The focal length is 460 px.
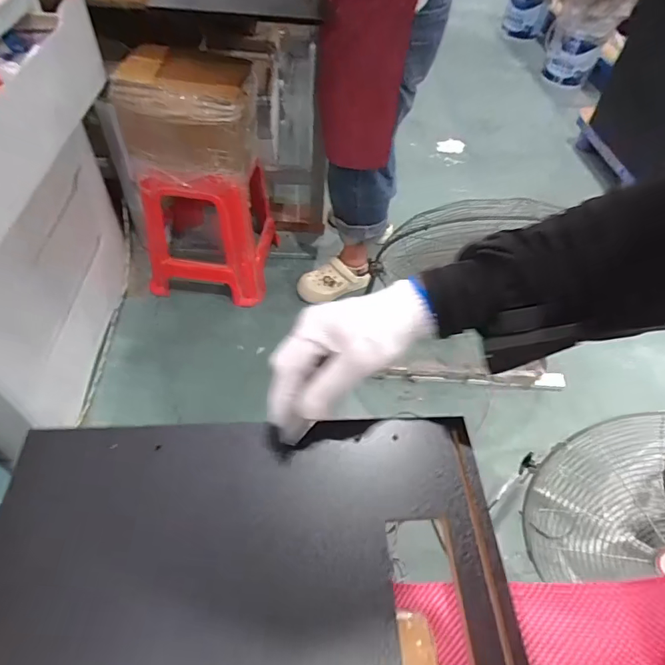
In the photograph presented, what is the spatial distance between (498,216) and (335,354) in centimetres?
75.3

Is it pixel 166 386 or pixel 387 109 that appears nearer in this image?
pixel 166 386

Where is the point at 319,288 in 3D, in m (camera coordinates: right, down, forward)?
(-0.042, -0.142, 1.467)

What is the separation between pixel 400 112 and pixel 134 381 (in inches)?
37.66

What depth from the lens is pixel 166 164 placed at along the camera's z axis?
110.5 cm

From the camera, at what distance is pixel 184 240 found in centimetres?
155.1

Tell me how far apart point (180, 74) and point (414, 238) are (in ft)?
2.129

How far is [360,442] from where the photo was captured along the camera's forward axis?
1.230 ft

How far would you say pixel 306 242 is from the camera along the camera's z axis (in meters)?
1.648

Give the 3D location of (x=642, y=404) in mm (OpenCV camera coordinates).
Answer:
(777, 180, 1146)

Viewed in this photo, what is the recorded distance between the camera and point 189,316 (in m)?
1.380

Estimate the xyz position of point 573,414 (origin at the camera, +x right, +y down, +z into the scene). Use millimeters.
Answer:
(619, 211, 1175)

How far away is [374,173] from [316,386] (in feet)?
3.198

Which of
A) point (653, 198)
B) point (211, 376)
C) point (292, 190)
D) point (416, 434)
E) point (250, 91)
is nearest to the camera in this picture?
point (653, 198)

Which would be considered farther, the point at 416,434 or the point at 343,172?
the point at 343,172

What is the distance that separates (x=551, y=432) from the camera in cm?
118.2

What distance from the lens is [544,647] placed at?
30.5cm

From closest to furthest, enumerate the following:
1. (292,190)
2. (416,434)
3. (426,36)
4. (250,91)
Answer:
1. (416,434)
2. (426,36)
3. (250,91)
4. (292,190)

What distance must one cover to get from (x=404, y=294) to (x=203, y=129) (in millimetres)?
873

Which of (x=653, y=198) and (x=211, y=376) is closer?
(x=653, y=198)

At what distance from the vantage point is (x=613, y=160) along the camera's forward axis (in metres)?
2.121

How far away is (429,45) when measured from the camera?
3.269 feet

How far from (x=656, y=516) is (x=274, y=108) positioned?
5.894ft
